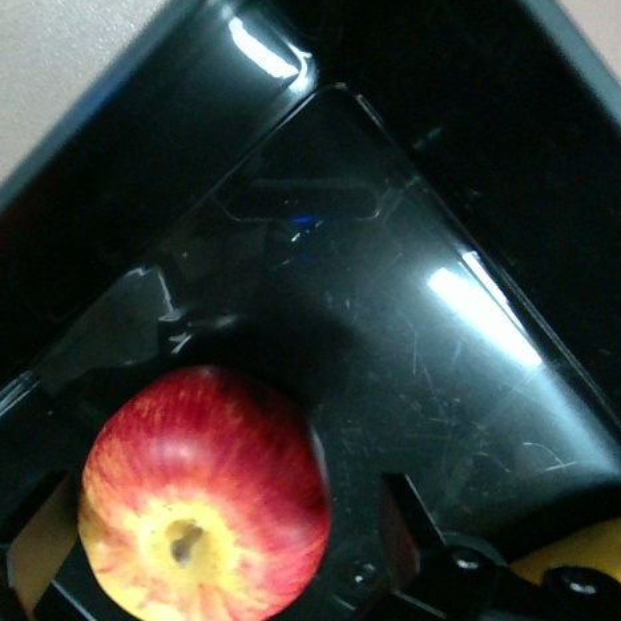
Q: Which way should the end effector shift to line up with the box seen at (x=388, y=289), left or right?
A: right
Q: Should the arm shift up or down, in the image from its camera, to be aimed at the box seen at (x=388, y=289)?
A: up
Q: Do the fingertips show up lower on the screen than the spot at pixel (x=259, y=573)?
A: no
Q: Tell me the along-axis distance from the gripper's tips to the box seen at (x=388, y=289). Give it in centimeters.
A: 2.2 cm
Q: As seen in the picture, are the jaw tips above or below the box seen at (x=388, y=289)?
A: below
